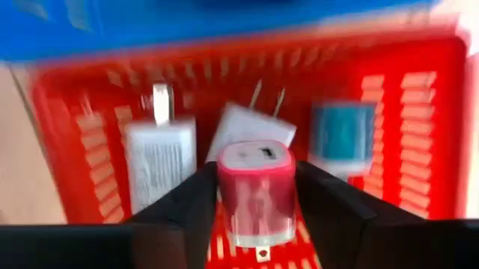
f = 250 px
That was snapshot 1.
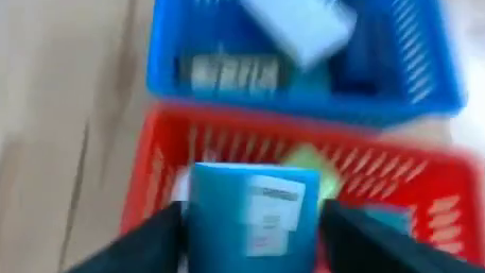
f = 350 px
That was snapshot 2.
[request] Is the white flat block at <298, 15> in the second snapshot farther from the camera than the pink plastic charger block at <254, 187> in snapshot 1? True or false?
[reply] true
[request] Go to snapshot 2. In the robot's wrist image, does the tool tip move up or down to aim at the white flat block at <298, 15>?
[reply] up
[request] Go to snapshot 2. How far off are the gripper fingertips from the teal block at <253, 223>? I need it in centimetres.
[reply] 2.4 centimeters
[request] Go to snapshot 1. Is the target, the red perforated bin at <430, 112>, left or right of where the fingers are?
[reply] right
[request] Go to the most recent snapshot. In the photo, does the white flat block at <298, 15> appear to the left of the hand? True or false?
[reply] false
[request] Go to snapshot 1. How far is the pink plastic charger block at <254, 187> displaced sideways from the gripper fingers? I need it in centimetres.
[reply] 0.4 centimeters to the left
